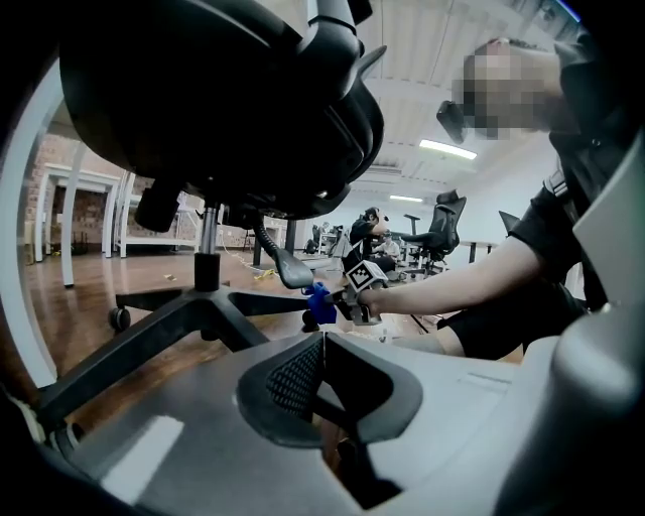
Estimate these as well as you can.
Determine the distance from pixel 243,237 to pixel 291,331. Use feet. It comes to 11.4 feet.
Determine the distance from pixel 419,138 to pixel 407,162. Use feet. It comes to 3.7 feet.
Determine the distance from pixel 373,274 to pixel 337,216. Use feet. It comes to 17.9 feet.
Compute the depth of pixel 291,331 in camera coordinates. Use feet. Pixel 291,331 sits about 1.4 feet away.
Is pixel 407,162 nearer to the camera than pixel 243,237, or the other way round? It's pixel 243,237.
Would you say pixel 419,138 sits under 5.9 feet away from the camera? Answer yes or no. no
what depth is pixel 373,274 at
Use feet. Looks like 1.2 feet.
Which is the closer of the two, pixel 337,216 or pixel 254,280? Closer: pixel 254,280
